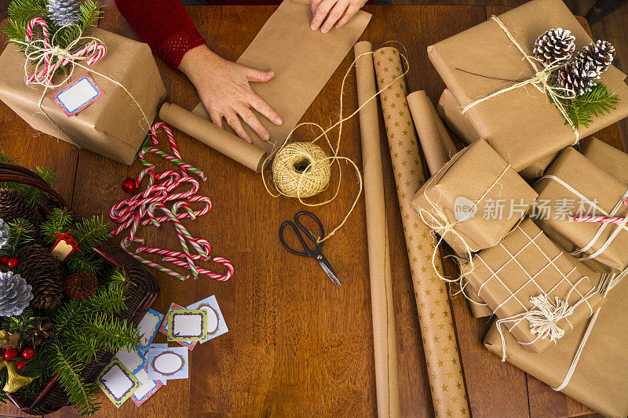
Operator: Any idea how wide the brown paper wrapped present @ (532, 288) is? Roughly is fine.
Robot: approximately 175 mm
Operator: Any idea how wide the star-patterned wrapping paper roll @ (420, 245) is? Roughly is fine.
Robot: approximately 40 mm
